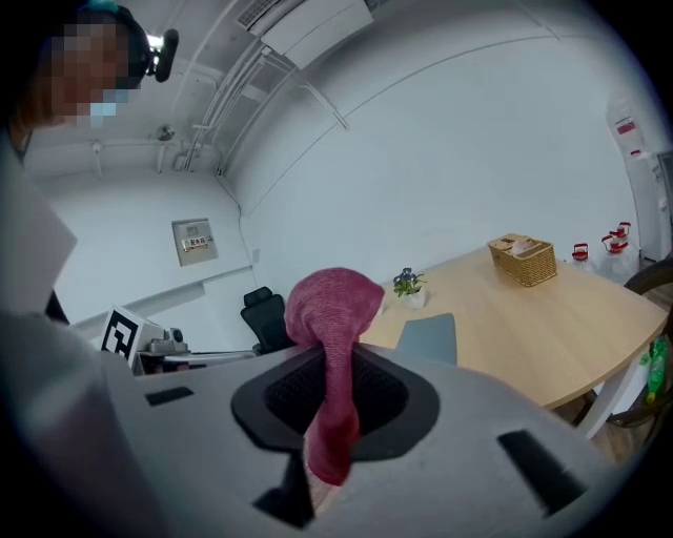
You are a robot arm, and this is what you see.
ok so the spot at pixel x=239, y=190 and the spot at pixel x=364, y=152, which one is further away from the camera in this shot
spot at pixel x=239, y=190
How far back from the lens is the cloth at x=331, y=348? Use mm. Number only.
93
